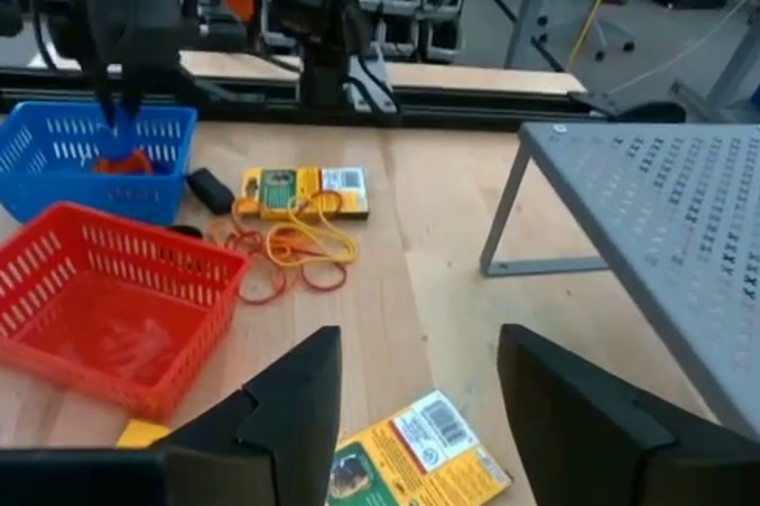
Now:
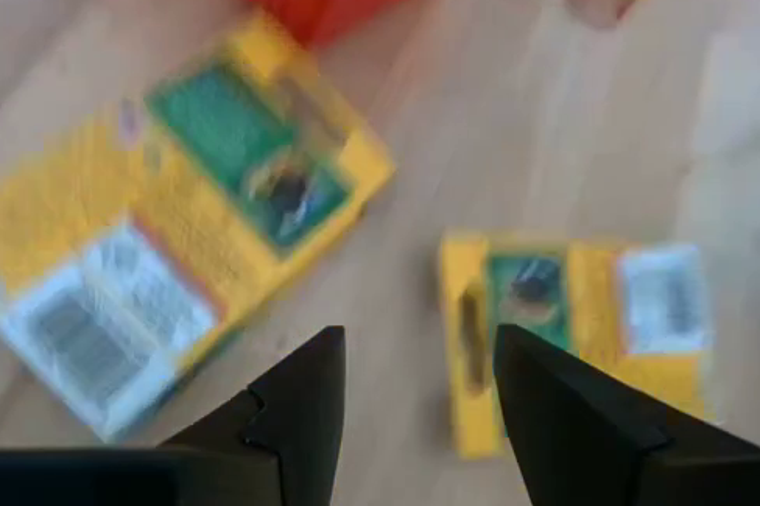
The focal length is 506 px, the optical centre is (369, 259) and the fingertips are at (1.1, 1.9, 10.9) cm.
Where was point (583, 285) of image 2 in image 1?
[378, 449]
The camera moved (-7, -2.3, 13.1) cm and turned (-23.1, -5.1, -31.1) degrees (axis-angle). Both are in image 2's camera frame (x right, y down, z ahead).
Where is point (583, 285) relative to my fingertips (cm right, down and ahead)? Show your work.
Match in image 1: (378, 449)
Lens distortion: small
Without the rotation = (378, 449) rotated by (23.1, 5.1, 31.1) degrees = (379, 237)
Parallax in x = 379 - 583 = -204 px
Pixels from centre = 379 - 369 = 10 px
Depth = (focal length · move right - pixels from centre · move ahead) / parallax = (506 · (-7) - 10 · 13.1) / (-204) = (-3542 - 131) / (-204) = -3673 / (-204) = 18.0 cm
Right of the camera = (x - centre x) · depth / focal length = (583 - 369) · 18.0 / 506 = 7.6 cm
Down from the camera = (y - centre y) · depth / focal length = (285 - 259) · 18.0 / 506 = 0.9 cm
Offset = (right, down, depth) - fingertips = (7.6, 0.9, 18.0) - (1.1, 1.9, 10.9) = (6.5, -1.0, 7.1) cm
Is that point where the fingertips would close? no
